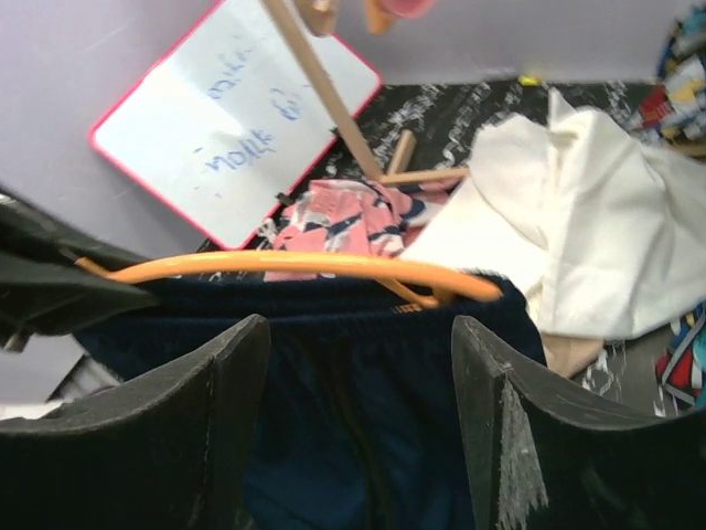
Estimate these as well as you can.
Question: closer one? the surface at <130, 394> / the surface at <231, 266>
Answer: The surface at <130, 394>.

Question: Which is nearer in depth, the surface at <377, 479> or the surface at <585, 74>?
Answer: The surface at <377, 479>.

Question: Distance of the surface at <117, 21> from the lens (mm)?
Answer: ~766 millimetres.

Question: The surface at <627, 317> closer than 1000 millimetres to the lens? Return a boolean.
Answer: True

